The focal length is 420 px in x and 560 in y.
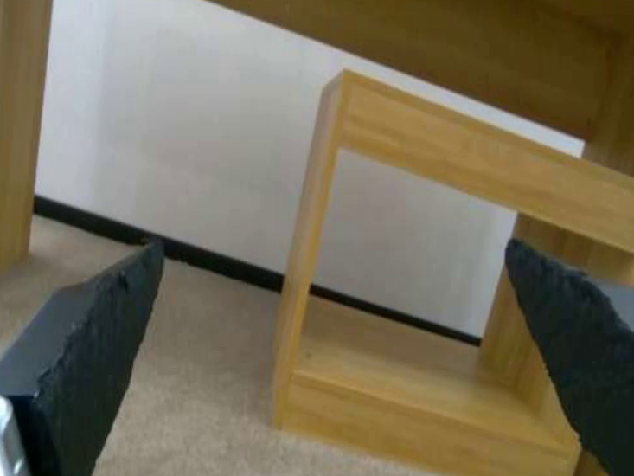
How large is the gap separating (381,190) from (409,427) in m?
0.701

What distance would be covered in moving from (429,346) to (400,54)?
55.3 cm

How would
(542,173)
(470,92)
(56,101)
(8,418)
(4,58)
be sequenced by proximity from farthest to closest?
(56,101) > (470,92) > (4,58) > (542,173) > (8,418)

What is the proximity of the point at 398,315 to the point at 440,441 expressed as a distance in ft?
1.996

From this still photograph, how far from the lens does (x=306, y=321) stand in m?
0.978

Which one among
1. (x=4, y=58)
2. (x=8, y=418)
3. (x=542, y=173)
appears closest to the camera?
(x=8, y=418)

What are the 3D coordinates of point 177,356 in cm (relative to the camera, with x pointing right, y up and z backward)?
(-30.9, -19.6, -91.3)

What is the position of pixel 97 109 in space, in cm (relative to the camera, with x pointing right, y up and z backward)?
(-69.2, 30.3, -130.4)

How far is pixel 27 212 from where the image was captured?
3.431 feet

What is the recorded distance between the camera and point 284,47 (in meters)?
1.313

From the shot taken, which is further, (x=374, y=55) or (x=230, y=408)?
(x=374, y=55)

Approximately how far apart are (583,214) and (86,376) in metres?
0.811

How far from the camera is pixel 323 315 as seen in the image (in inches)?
41.04

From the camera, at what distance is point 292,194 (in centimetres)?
138.0

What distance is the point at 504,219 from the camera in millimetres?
1428

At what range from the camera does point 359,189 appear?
1.382 m

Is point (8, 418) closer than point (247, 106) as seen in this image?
Yes

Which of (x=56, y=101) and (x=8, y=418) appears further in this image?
(x=56, y=101)

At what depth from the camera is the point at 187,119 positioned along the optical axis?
1.326 m

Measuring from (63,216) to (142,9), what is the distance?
0.555 meters

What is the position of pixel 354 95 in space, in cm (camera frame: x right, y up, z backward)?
(5.8, 16.9, -67.4)

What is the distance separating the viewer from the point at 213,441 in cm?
73.6

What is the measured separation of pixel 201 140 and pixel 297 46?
1.235ft
